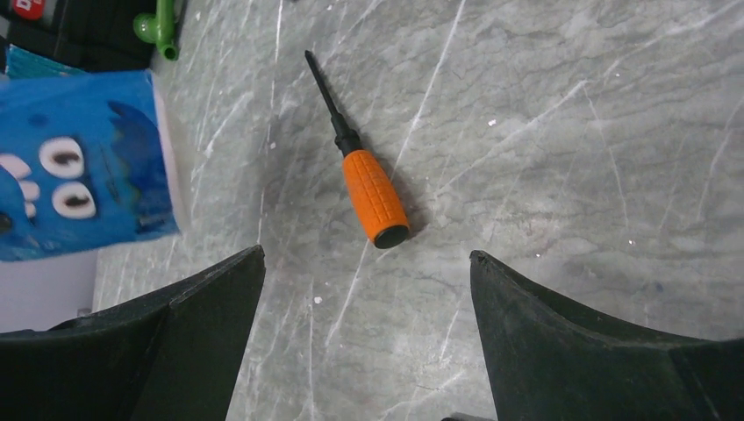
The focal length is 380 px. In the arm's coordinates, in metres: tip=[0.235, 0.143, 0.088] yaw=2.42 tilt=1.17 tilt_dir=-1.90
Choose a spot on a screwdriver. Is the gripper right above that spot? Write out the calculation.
Screwdriver: at (375, 202)
Spot straight below the gripper: (464, 258)
Gap right in the image ≈ -0.040 m
Gap up in the image ≈ 0.032 m
Image right, in the arm's axes = (cos(yaw), sin(yaw)) = (cos(2.42), sin(2.42)) = (-0.751, 0.661)
Image up, in the arm's axes = (-sin(yaw), cos(yaw)) = (-0.661, -0.751)
Move = gap right × image right + gap up × image up = -0.040 × (-0.751, 0.661) + 0.032 × (-0.661, -0.751) = (0.009, -0.050) m
Goal = tip + move = (0.235, 0.143) + (0.009, -0.050) = (0.244, 0.093) m
Length of the move = √(0.009² + (-0.050)²) = 0.051 m
Lined up (within 0.02 m)? 0.051 ≥ 0.02, so no
